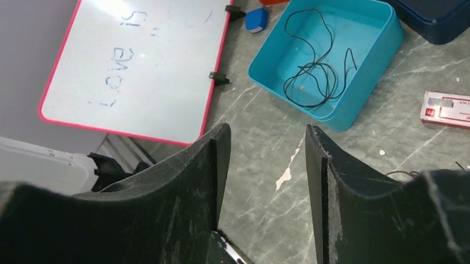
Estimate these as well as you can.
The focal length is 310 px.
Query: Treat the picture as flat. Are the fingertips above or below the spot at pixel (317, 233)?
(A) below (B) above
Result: (B)
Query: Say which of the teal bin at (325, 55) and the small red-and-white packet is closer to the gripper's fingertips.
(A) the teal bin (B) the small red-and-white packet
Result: (B)
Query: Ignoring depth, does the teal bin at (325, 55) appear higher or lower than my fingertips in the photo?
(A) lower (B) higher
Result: (B)
